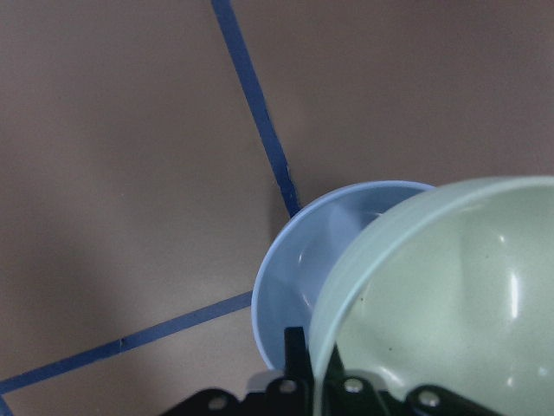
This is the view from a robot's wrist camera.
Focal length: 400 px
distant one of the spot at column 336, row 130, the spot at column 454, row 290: The spot at column 336, row 130
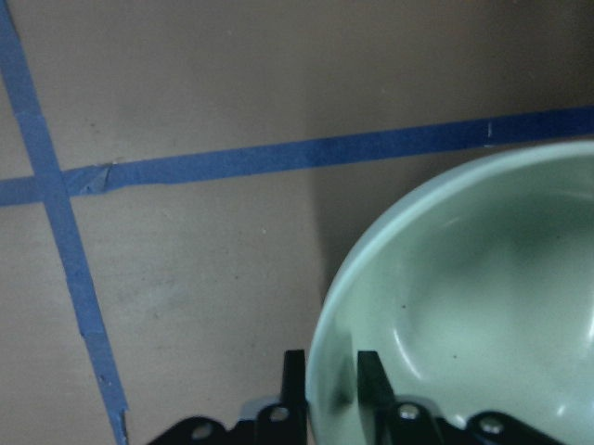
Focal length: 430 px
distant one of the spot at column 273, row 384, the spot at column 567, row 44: The spot at column 273, row 384
